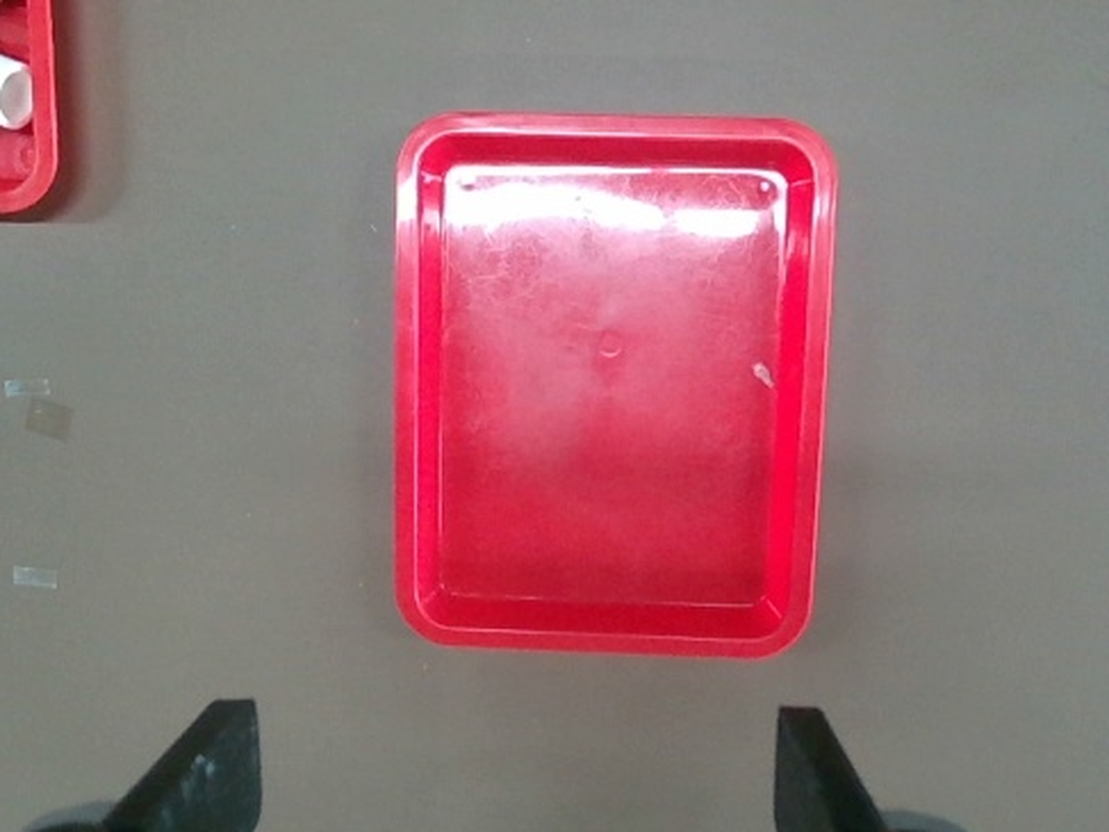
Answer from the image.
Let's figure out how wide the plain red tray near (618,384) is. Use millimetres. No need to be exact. ~266 mm
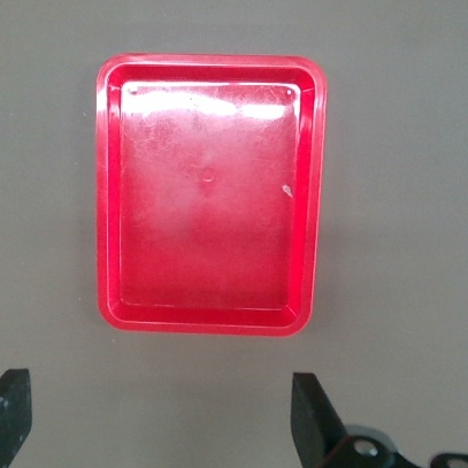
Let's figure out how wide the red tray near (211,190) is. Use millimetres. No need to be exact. ~265 mm
